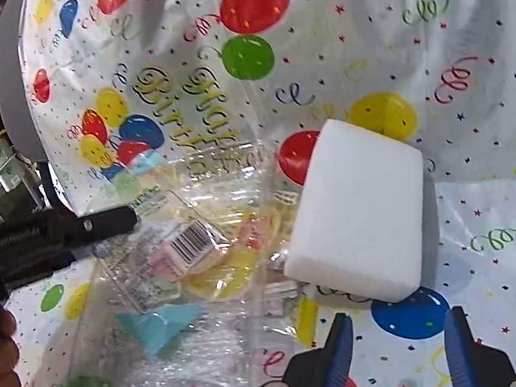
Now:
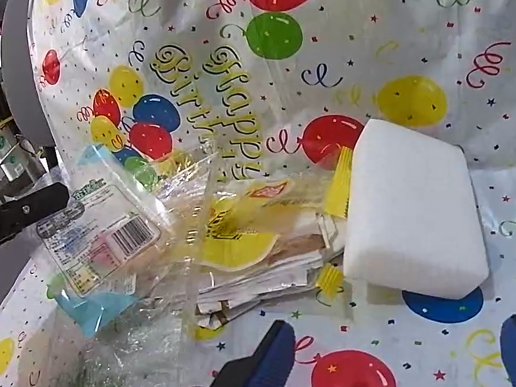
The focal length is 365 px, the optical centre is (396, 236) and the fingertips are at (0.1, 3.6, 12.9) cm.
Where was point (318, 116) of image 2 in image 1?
[294, 133]
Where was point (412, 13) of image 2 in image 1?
[378, 31]
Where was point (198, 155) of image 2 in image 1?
[182, 170]
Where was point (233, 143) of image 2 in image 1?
[215, 159]
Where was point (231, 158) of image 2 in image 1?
[213, 173]
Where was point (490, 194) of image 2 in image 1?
[461, 208]
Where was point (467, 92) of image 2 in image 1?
[436, 107]
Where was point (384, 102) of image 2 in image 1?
[356, 118]
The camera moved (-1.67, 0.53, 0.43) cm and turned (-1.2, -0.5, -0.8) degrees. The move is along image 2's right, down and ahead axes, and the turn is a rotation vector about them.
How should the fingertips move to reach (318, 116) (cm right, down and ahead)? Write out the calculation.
In image 1: (294, 133)
Lens distortion: too large to triangulate
Depth by eye ≈ 24.6 cm
Right of the camera ≈ -5.5 cm
Down from the camera ≈ -8.5 cm
From the fingertips = (right, down, depth) − fingertips = (-5.5, -8.5, 24.6) − (0.1, 3.6, 12.9) = (-5.6, -12.1, 11.7) cm
Between the fingers? no
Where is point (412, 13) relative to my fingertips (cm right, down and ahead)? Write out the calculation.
In image 1: (378, 31)
Lens distortion: too large to triangulate
Depth by eye ≈ 18.9 cm
Right of the camera ≈ 0.9 cm
Down from the camera ≈ -13.4 cm
From the fingertips = (right, down, depth) − fingertips = (0.9, -13.4, 18.9) − (0.1, 3.6, 12.9) = (0.8, -17.0, 6.0) cm
Between the fingers? no
